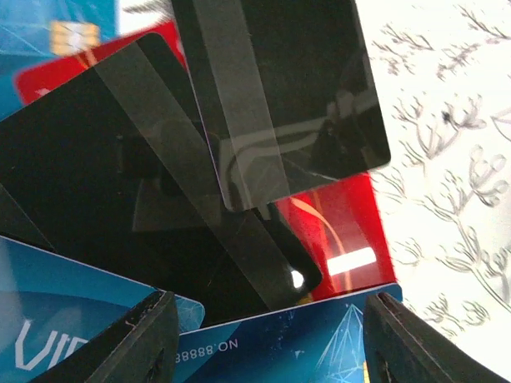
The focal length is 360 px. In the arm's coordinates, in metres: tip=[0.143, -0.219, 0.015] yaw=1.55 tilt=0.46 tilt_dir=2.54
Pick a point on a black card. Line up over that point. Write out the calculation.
Black card: pixel (273, 39)
Spot straight below the gripper: (263, 298)
Error right in the picture ≈ 0.003 m
Error up in the picture ≈ 0.074 m
Picture right, in the arm's axes = (cos(yaw), sin(yaw)) = (cos(1.55), sin(1.55)) = (0.021, 1.000)
Picture up, in the arm's axes = (-sin(yaw), cos(yaw)) = (-1.000, 0.021)
Move = error right × picture right + error up × picture up = 0.003 × (0.021, 1.000) + 0.074 × (-1.000, 0.021) = (-0.074, 0.005) m
New position = tip + move = (0.143, -0.219) + (-0.074, 0.005) = (0.069, -0.214) m
Distance to move = √((-0.074)² + 0.005²) = 0.074 m
Lined up to begin with (within 0.02 m)? 0.074 ≥ 0.02, so no
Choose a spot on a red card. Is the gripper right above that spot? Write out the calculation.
Red card: pixel (42, 78)
Spot straight below the gripper: (263, 298)
Error right in the picture ≈ -0.056 m
Error up in the picture ≈ 0.062 m
Picture right, in the arm's axes = (cos(yaw), sin(yaw)) = (cos(1.55), sin(1.55)) = (0.021, 1.000)
Picture up, in the arm's axes = (-sin(yaw), cos(yaw)) = (-1.000, 0.021)
Move = error right × picture right + error up × picture up = -0.056 × (0.021, 1.000) + 0.062 × (-1.000, 0.021) = (-0.063, -0.055) m
New position = tip + move = (0.143, -0.219) + (-0.063, -0.055) = (0.080, -0.274) m
Distance to move = √((-0.063)² + (-0.055)²) = 0.084 m
Lined up (within 0.02 m)? 0.084 ≥ 0.02, so no
